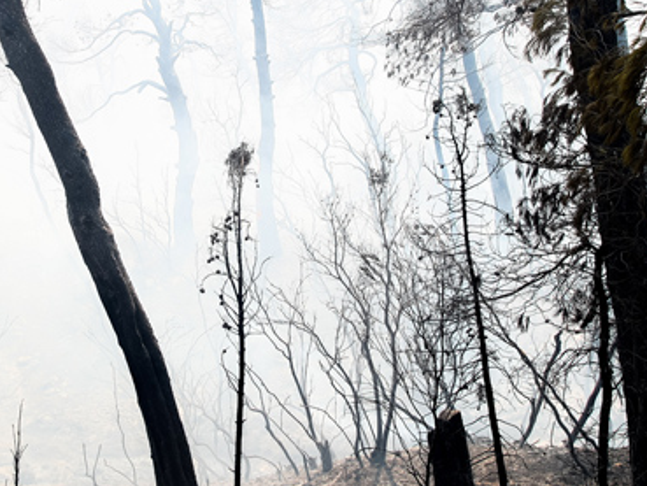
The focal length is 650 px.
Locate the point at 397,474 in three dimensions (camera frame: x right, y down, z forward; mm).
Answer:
(852, 2919, 9027)

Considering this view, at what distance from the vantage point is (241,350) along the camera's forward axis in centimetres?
449

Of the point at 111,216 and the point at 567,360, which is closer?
the point at 567,360

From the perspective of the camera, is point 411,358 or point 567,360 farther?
point 411,358

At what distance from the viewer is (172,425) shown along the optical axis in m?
5.34

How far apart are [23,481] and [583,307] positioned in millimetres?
16843

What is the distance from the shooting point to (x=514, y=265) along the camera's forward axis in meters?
4.62

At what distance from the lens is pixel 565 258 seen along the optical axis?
4502mm

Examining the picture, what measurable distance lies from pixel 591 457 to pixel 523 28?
14.4 ft

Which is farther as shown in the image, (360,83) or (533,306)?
(360,83)

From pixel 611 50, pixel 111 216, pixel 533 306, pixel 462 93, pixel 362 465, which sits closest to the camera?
pixel 462 93

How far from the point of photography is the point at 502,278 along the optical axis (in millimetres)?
4711

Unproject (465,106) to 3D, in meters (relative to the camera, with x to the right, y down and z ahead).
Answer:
(0.71, -0.73, 3.47)

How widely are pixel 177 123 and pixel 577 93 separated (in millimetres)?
19580

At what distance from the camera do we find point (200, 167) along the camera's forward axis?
39.8m

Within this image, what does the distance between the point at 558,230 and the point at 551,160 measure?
48cm

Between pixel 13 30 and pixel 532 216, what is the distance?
4200 mm

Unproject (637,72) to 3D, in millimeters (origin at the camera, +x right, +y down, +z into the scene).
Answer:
(1583, -902, 3587)

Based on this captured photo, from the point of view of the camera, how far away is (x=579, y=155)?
4290 millimetres

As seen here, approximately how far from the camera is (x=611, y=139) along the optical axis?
3964 millimetres

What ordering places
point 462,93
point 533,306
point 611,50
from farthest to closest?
point 533,306 → point 611,50 → point 462,93

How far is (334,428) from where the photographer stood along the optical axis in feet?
62.2

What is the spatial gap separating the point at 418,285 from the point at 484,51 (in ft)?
78.0
